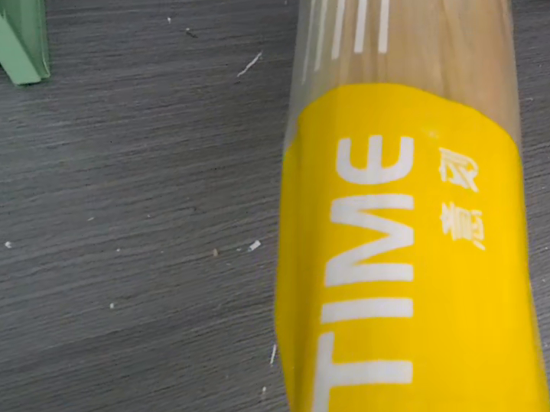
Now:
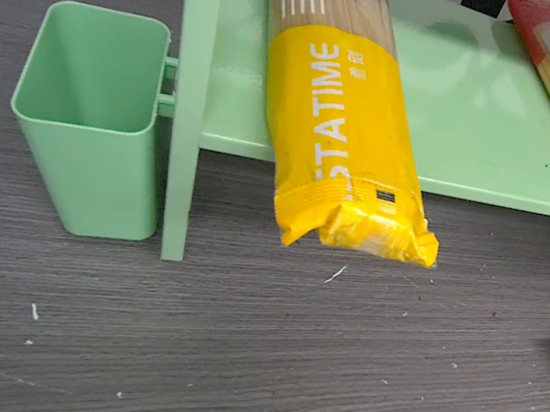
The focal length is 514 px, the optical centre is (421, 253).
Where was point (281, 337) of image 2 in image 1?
[191, 146]
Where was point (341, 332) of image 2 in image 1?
[267, 127]
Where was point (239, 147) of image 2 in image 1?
out of view
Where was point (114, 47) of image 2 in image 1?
out of view
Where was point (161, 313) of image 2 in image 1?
[39, 149]
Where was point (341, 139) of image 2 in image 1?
out of view
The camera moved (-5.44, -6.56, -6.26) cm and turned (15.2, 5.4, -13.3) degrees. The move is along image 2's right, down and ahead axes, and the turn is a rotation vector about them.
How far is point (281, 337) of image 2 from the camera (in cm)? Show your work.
In image 1: (191, 146)
Lens distortion: small, but non-square pixels can throw off triangulation
Depth ≈ 34.9 cm
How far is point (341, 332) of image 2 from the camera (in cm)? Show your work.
In image 1: (267, 127)
Lens distortion: small, but non-square pixels can throw off triangulation
Depth ≈ 37.0 cm
